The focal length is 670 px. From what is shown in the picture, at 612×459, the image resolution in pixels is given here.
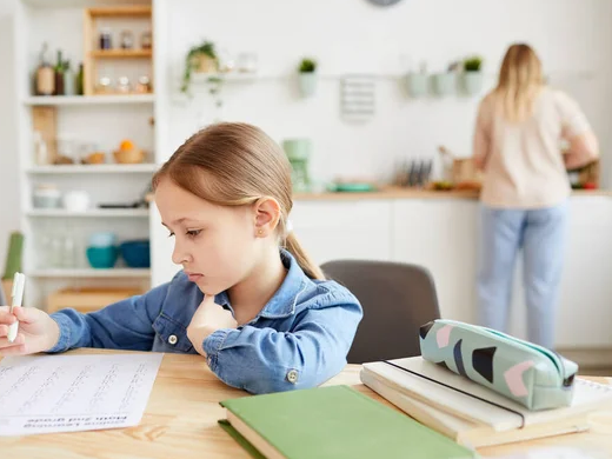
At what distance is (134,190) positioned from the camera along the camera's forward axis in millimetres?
4021

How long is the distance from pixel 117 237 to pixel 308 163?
1.24 m

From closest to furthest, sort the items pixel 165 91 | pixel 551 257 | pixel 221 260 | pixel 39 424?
pixel 39 424, pixel 221 260, pixel 551 257, pixel 165 91

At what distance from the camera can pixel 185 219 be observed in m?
1.09

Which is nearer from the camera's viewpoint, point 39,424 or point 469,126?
point 39,424

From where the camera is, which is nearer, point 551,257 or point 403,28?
point 551,257

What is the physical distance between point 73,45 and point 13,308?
10.8 feet

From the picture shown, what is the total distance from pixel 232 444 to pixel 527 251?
277cm

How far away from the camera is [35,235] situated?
392cm

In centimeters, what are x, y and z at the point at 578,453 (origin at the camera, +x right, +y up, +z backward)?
(25, -21, -63)

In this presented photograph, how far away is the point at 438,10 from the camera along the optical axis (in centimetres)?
398

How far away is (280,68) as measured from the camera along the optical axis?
3.99m

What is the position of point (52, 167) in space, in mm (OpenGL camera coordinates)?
(-1436, 350, -3752)

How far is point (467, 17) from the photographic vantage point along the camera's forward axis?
13.1ft

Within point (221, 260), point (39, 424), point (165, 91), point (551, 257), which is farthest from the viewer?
point (165, 91)

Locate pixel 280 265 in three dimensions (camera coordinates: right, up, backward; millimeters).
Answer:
(-47, -67, -1249)

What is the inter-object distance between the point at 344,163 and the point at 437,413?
3.32 meters

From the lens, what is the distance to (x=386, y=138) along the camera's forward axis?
4010 mm

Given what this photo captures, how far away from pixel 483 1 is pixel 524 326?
192 cm

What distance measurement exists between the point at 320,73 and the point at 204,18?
767mm

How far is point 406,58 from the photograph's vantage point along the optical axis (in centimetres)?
399

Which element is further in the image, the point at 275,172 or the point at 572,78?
the point at 572,78

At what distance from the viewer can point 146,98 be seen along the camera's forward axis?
370 centimetres
